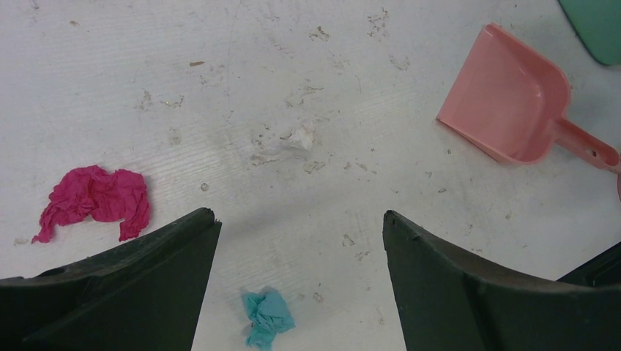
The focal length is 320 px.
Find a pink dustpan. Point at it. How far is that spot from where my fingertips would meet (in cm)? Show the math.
Where the fingertips would meet: pixel (297, 215), depth ≈ 14.9 cm
Pink dustpan: pixel (505, 105), depth ≈ 37.7 cm
Forward = object depth − fingertip depth = 37.7 − 14.9 = 22.8 cm
Right of the fingertips ≈ 24.1 cm
Down from the fingertips ≈ -10.6 cm
Total distance = √(forward² + right² + down²) = √(22.8² + 24.1² + (-10.6)²) = 34.8 cm
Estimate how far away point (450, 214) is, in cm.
34.5
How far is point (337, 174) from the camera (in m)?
0.31
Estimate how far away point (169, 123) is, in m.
0.27
